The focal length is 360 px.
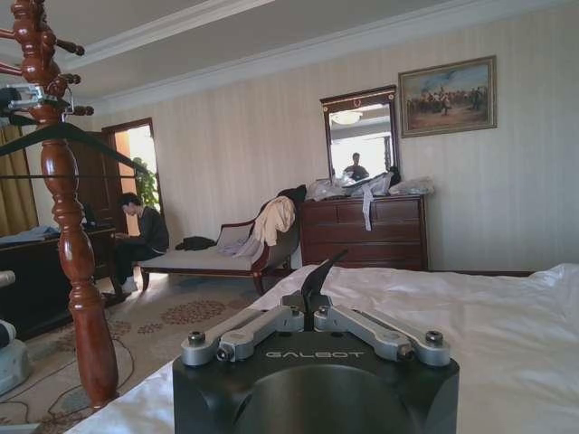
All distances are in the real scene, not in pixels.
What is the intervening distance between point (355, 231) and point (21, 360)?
8.717ft

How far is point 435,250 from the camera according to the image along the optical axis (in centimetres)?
346.8

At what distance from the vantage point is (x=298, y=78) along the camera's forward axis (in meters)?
3.81

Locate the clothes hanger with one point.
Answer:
(99, 146)

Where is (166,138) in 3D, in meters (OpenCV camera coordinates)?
(-1.567, -1.069, 4.664)

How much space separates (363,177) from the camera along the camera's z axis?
3.60 m

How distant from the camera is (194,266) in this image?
377.4 cm

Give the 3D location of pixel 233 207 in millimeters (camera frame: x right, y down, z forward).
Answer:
(-636, -149, 4368)

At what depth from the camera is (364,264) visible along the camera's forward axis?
3.27 m

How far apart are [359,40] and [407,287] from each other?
2898 millimetres

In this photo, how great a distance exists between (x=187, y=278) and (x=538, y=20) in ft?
14.44

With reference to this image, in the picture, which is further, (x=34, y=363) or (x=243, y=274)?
(x=243, y=274)

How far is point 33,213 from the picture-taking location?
4814 mm

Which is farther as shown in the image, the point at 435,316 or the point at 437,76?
the point at 437,76

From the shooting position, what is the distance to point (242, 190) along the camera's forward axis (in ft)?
14.06

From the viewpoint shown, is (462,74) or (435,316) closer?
(435,316)

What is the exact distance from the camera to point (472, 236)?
3317 mm

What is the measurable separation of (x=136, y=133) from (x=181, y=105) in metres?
0.95
